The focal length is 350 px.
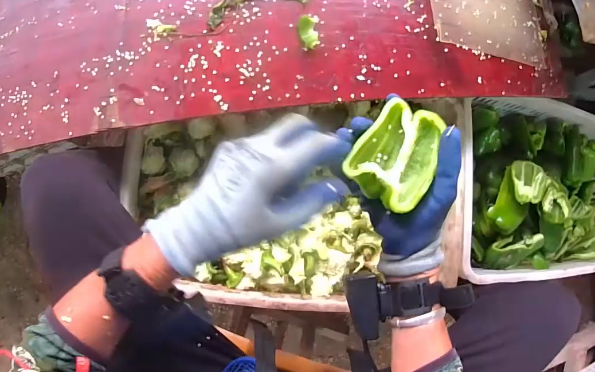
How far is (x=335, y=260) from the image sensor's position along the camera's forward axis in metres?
0.506

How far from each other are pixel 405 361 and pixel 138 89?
42.8 centimetres

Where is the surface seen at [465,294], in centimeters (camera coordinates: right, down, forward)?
(15.1, 9.9, 28.3)

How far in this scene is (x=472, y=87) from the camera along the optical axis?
45.9cm

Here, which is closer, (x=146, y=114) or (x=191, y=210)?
(x=191, y=210)

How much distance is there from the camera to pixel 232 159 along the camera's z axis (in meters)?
0.248

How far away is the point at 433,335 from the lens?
0.297 meters

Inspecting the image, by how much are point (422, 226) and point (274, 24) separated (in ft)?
1.015

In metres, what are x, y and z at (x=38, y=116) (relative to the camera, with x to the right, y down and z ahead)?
(-0.348, -0.091, 0.371)

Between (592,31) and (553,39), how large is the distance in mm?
820

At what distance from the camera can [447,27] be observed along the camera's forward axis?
0.462 m

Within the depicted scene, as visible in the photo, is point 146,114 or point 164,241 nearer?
point 164,241

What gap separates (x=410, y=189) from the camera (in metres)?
0.320

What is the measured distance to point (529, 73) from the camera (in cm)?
48.6

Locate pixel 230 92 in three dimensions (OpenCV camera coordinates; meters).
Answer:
(-0.081, -0.112, 0.410)

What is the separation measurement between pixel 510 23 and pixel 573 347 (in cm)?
91.1

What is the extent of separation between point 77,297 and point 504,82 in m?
0.612

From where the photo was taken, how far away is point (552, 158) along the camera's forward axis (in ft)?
2.109

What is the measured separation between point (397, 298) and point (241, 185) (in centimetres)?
19.0

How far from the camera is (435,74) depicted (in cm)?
45.1
